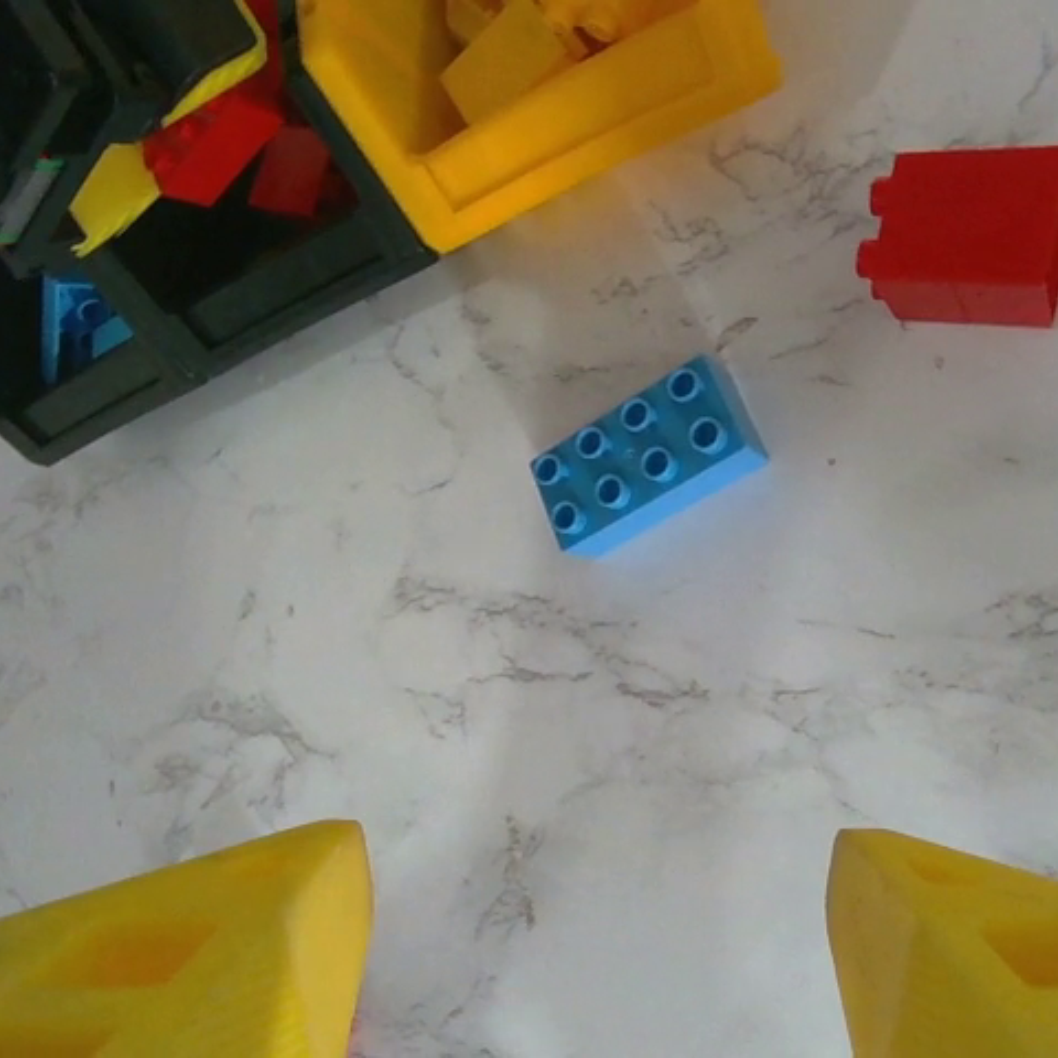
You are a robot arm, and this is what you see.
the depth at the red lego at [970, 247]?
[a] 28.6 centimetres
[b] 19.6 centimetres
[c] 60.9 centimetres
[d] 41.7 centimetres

[b] 19.6 centimetres

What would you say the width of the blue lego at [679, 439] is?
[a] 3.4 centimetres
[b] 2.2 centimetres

[a] 3.4 centimetres

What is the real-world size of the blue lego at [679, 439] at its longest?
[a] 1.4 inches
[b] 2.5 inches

[b] 2.5 inches

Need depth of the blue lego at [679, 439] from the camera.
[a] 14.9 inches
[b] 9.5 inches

[b] 9.5 inches

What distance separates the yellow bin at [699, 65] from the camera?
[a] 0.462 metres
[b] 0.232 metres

[b] 0.232 metres

